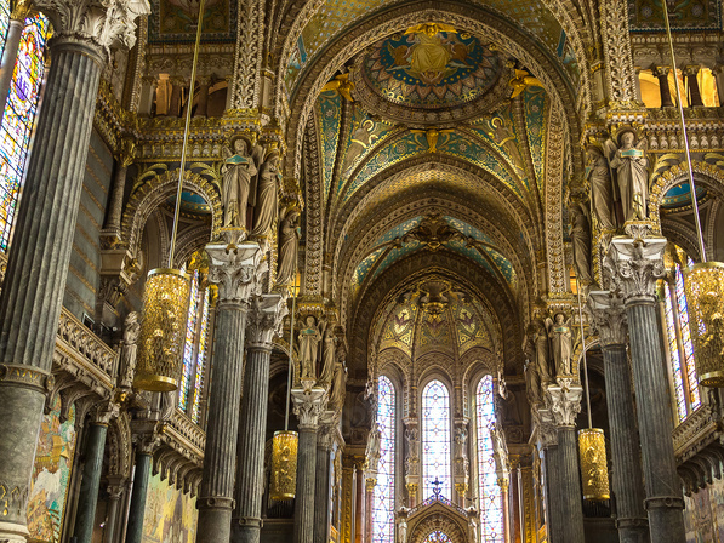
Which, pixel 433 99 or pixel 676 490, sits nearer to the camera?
pixel 676 490

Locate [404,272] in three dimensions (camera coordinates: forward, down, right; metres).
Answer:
(33.81, 0.02, 1.75)

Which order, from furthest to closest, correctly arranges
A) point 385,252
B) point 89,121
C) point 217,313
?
point 385,252 > point 217,313 > point 89,121

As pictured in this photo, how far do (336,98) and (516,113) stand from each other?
17.1 feet

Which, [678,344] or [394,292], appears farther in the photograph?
[394,292]

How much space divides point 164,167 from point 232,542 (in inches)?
281

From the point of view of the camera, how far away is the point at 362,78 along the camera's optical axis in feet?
78.4

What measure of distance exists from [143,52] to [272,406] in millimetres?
16840

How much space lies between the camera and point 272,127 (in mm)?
15930

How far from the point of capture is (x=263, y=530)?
1148 inches

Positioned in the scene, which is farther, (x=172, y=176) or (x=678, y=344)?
(x=678, y=344)

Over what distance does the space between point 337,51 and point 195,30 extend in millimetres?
3578

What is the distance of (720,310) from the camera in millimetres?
9934

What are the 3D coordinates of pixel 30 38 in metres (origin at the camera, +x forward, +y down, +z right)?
(14.23, -3.90, -5.50)

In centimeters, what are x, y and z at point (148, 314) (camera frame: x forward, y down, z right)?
(1041, 52, -258)

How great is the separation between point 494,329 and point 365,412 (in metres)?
6.28

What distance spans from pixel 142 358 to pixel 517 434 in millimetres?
24547

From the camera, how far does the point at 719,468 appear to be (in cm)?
1799

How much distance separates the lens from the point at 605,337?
51.6 ft

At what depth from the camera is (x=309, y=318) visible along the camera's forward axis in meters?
23.5

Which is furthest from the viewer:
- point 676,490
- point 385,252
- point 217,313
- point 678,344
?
point 385,252

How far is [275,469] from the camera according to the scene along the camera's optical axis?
20.4 metres

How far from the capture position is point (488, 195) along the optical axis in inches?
1076
